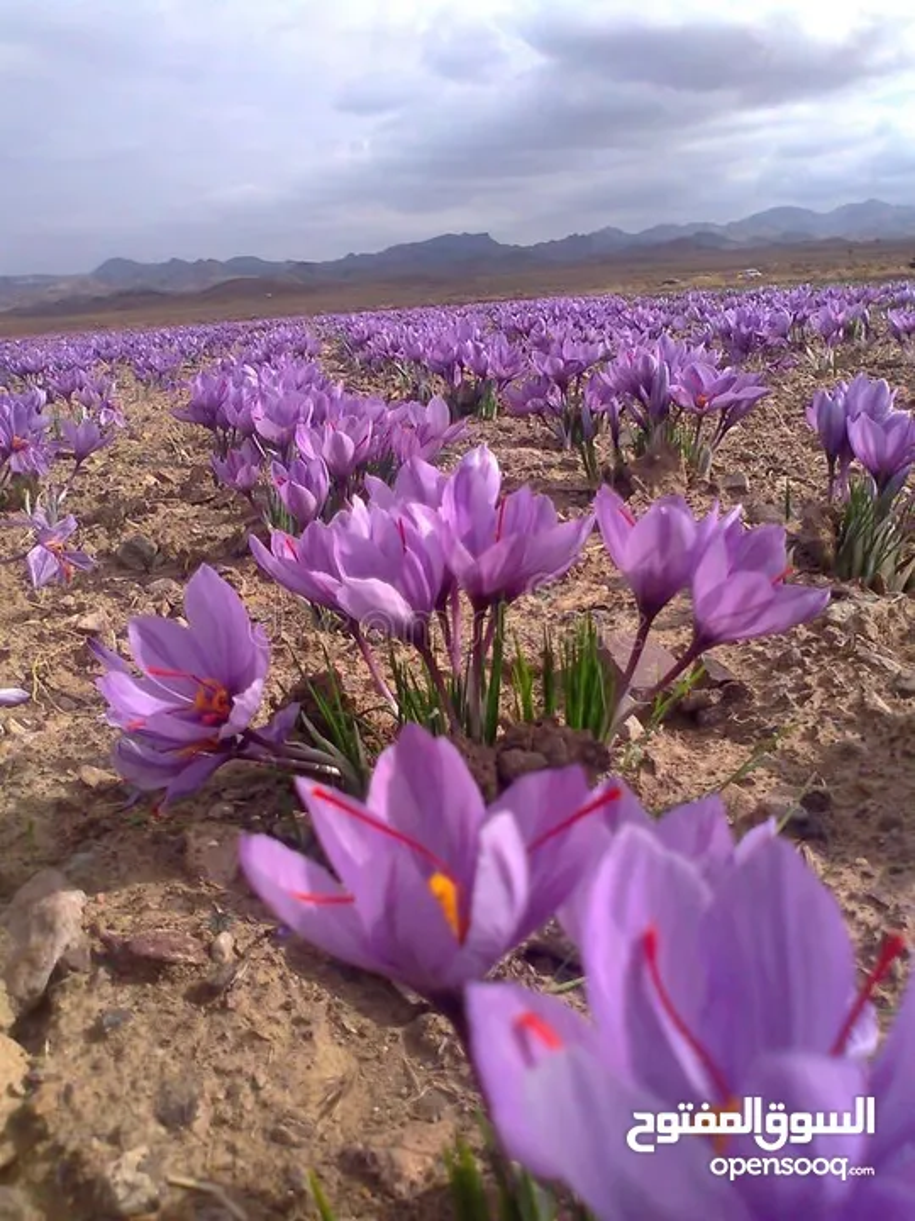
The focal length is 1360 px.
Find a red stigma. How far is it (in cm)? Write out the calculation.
Pixel: (676, 1016)
Edge pixels: (643, 933), (726, 1103)
Span in pixels = √((726 − 643)² + (1103 − 933)²) = 189 px
Real span ≈ 2.4 cm
Depth = focal length × real span / span in pixels = 1360 × 2.4 / 189 = 17.3 cm
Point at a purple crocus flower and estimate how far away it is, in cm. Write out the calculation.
Pixel: (704, 1047)
Edge pixels: (470, 1026), (914, 1064)
Span in pixels = √((914 − 470)² + (1064 − 1026)²) = 446 px
Real span ≈ 5.7 cm
Depth = focal length × real span / span in pixels = 1360 × 5.7 / 446 = 17.4 cm
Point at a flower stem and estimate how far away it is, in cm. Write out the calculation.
Pixel: (441, 689)
Edge pixels: (422, 645), (458, 735)
Span in pixels = √((458 − 422)² + (735 − 645)²) = 97 px
Real span ≈ 2.6 cm
Depth = focal length × real span / span in pixels = 1360 × 2.6 / 97 = 36.5 cm
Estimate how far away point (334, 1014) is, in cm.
34.3
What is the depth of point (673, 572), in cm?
33.5
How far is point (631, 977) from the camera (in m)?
0.174
